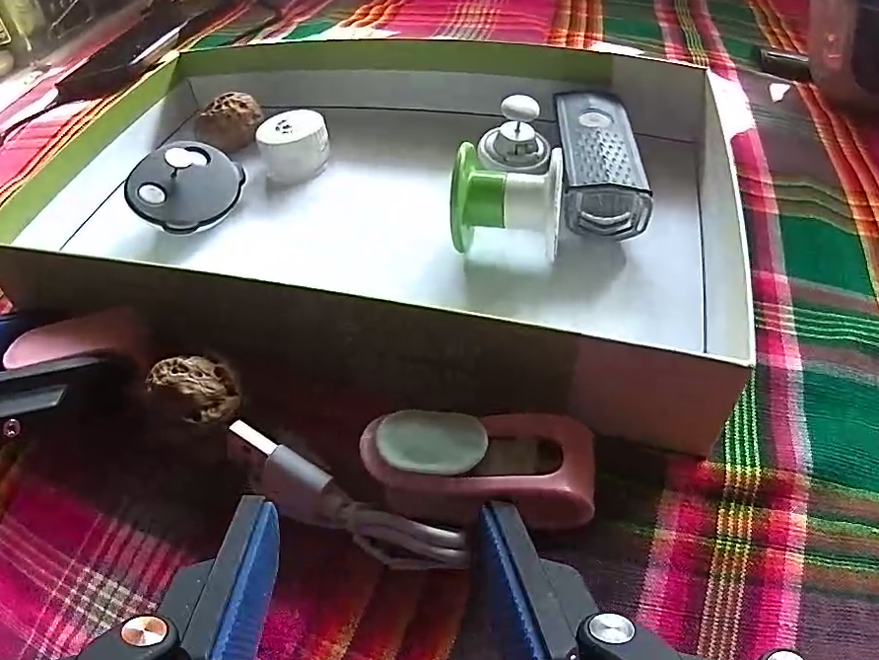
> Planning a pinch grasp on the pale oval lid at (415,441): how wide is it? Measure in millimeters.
13 millimeters.
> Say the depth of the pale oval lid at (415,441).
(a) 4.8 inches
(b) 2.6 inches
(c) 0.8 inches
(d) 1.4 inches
(a)
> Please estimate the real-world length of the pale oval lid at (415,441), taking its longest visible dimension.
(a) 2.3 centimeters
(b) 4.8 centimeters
(a)
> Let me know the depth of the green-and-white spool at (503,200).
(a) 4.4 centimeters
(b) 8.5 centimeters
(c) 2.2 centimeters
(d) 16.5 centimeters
(d)
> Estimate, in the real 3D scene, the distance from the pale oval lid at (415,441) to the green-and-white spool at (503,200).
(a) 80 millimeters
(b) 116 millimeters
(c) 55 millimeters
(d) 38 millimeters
(a)
